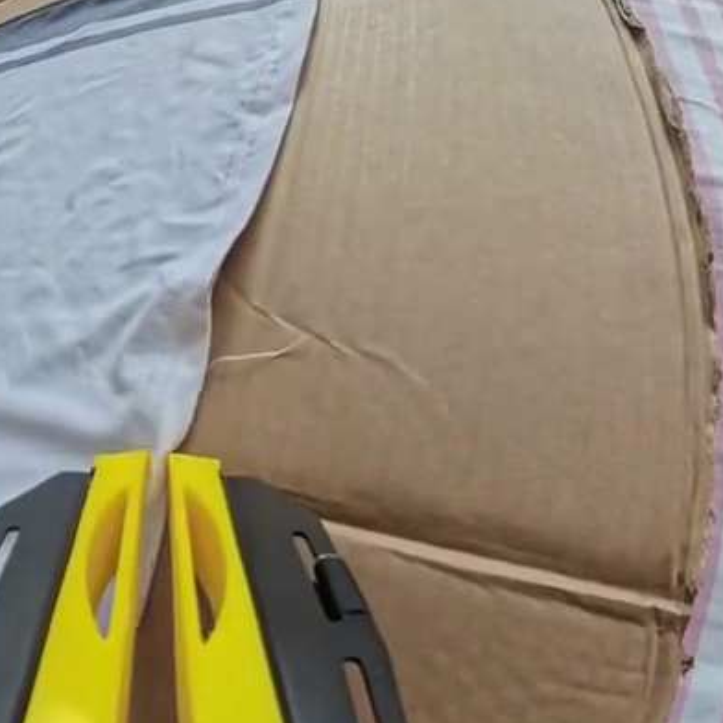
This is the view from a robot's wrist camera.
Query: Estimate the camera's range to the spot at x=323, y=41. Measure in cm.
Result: 32.6
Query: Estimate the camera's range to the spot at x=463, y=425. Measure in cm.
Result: 22.0
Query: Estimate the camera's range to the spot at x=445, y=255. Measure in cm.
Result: 25.0
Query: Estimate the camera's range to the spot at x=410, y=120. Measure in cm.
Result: 28.7
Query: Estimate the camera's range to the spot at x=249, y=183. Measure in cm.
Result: 28.1
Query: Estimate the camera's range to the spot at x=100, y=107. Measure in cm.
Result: 33.8
